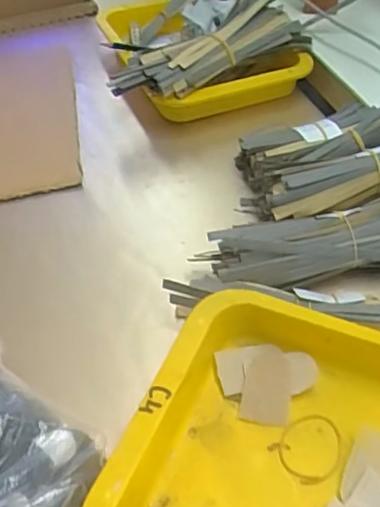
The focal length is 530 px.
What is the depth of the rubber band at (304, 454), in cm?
34.2
